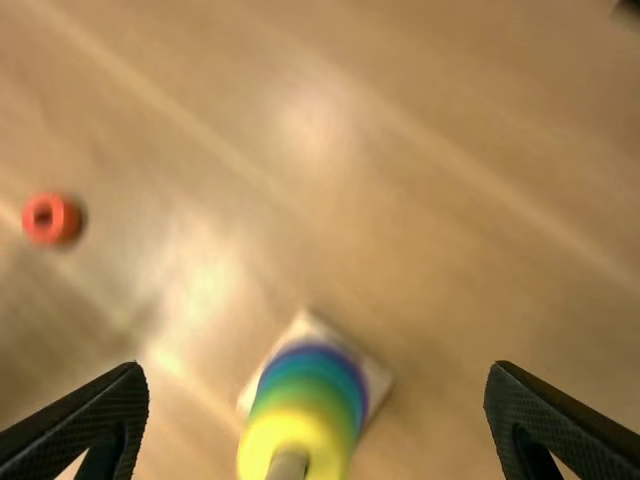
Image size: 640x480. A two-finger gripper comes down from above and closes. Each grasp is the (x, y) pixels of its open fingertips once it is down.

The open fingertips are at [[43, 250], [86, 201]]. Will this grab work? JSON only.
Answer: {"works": true}

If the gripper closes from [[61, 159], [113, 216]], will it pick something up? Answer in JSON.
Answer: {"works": false, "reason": "misses"}

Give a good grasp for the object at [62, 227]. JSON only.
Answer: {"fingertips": [[45, 255], [67, 186]]}

